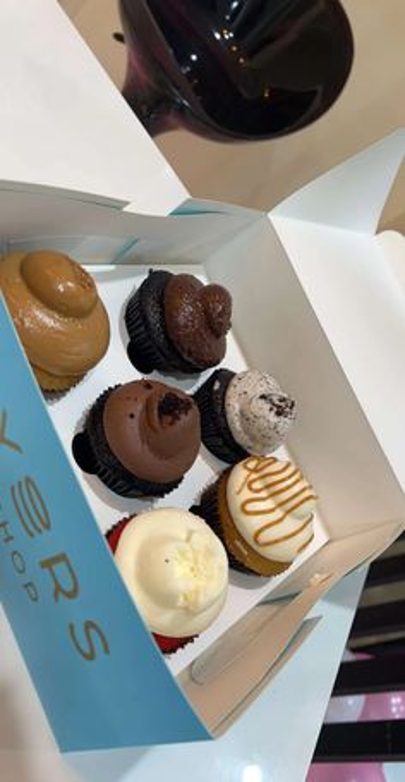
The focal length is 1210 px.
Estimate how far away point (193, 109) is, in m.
0.688
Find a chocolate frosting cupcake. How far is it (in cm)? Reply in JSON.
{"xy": [139, 439], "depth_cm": 66.6}
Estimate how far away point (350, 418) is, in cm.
70.2
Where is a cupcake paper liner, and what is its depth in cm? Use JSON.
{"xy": [215, 521], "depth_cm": 70.1}
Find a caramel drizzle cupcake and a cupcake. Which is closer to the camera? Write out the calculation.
Caramel drizzle cupcake: at (272, 507), depth ≈ 69.9 cm
Cupcake: at (172, 573), depth ≈ 60.5 cm
Comparison: 60.5 < 69.9
Closer to the camera: cupcake
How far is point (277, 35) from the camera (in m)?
0.684
